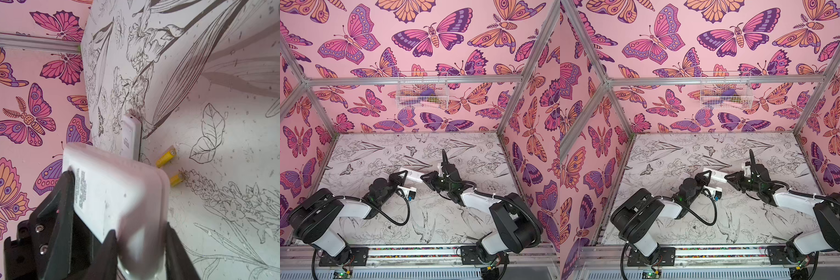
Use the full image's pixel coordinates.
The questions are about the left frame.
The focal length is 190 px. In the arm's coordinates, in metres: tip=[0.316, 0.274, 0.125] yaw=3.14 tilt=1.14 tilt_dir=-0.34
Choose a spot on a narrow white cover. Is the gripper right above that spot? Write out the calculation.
Narrow white cover: at (131, 138)
Where the gripper would land: (270, 192)
Error right in the image ≈ -0.218 m
Error up in the image ≈ 0.006 m
Image right, in the arm's axes = (cos(yaw), sin(yaw)) = (cos(3.14), sin(3.14)) = (-1.000, 0.002)
Image up, in the arm's axes = (-sin(yaw), cos(yaw)) = (-0.002, -1.000)
Move = error right · image right + error up · image up = -0.218 · (-1.000, 0.002) + 0.006 · (-0.002, -1.000) = (0.218, -0.006) m
Goal = tip + move = (0.316, 0.274) + (0.218, -0.006) = (0.534, 0.268) m
Distance to move = √(0.218² + (-0.006)²) = 0.218 m
Lined up (within 0.02 m)? 0.218 ≥ 0.02, so no
